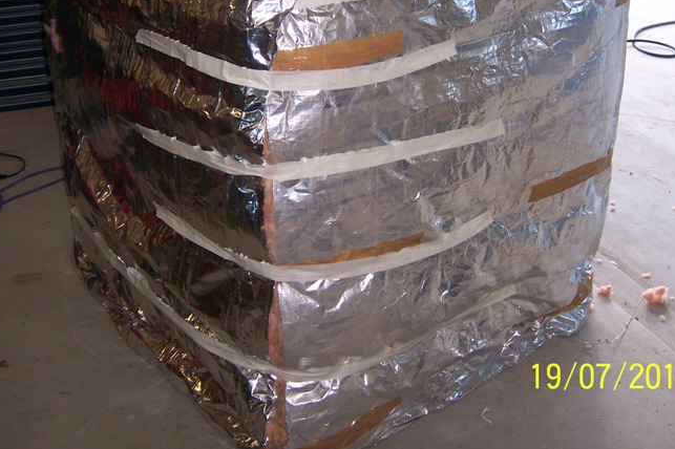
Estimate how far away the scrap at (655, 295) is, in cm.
253.0
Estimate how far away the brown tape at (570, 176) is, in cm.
213.6
